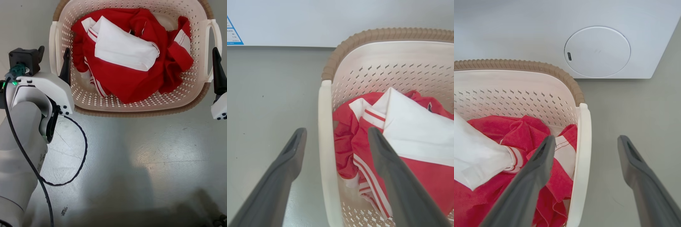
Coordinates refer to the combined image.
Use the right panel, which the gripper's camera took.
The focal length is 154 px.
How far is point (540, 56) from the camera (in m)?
0.229
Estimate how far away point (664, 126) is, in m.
0.306
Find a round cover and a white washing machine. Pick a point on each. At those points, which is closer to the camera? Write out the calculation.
Round cover: at (597, 52), depth ≈ 21.7 cm
White washing machine: at (508, 31), depth ≈ 18.9 cm
Compare the depths: 18.9 < 21.7
Answer: white washing machine
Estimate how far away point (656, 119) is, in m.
0.311
